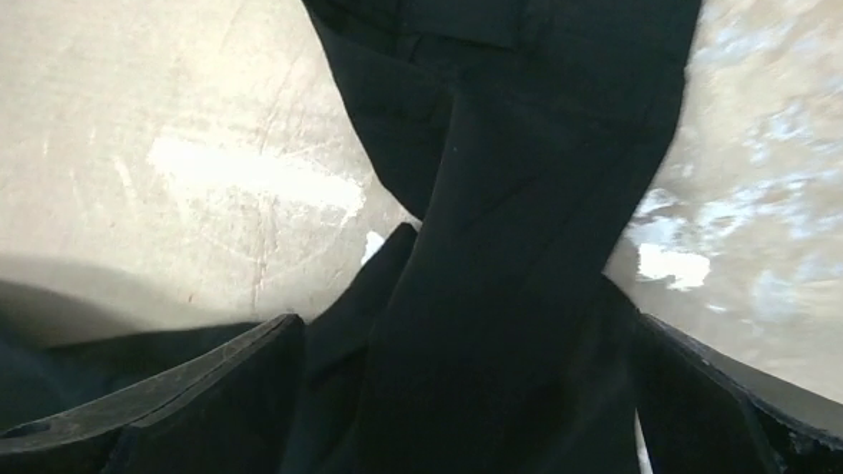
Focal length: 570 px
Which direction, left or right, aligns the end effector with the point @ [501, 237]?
right
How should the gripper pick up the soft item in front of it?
Pinch a raised fold gently and lift slowly so it doesn't snag or slip.
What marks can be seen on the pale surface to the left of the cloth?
Fine scratches and scuffs
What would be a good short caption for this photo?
Gripper over dark fabric
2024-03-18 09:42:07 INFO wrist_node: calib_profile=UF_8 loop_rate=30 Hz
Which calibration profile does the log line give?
UF_8
